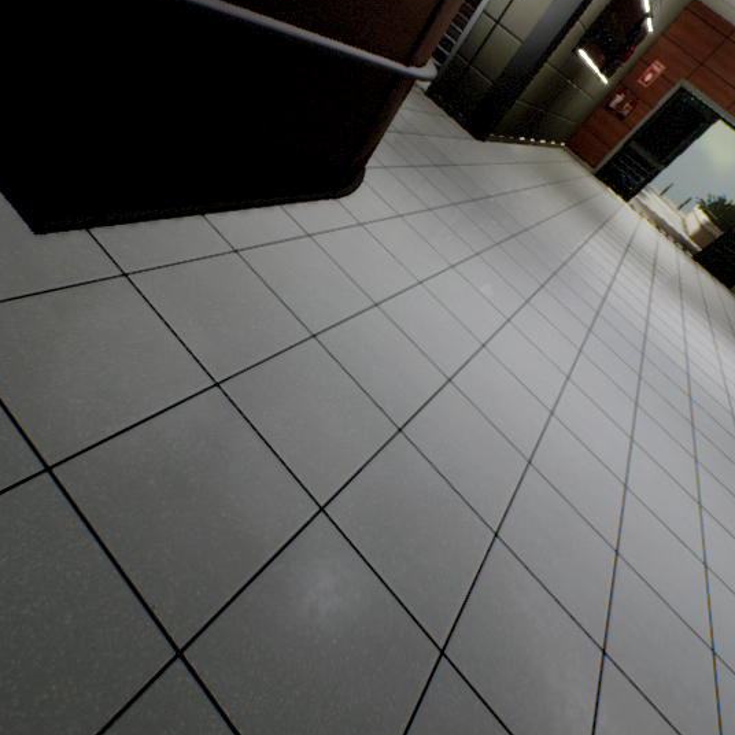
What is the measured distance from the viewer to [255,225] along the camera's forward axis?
2.00m

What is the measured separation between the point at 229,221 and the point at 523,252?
9.37 feet

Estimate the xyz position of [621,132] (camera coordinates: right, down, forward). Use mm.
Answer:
(5735, -5359, 10173)

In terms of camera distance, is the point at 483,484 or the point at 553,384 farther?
the point at 553,384

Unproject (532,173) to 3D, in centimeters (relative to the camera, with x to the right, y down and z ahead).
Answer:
(246, -293, 668)

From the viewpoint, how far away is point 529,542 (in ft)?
5.63

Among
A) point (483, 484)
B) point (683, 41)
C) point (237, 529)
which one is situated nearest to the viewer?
point (237, 529)

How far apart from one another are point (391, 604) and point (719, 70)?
12.4m

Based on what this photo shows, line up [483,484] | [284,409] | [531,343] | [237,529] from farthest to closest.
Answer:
[531,343] → [483,484] → [284,409] → [237,529]

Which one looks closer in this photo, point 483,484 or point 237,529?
point 237,529

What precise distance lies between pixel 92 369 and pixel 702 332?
22.5 feet

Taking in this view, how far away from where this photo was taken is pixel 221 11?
1141mm

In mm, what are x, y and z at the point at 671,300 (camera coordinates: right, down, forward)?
(4005, -897, 6072)

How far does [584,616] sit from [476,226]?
9.56 feet

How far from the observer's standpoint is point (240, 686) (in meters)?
0.94

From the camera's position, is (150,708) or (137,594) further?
(137,594)

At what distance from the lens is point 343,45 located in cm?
165

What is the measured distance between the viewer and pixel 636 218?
9.87 metres

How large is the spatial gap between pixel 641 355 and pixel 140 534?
160 inches

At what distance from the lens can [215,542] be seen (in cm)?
108

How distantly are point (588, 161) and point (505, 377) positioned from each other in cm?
1069

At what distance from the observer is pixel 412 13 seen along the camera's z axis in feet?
6.01

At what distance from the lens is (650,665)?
1.67m
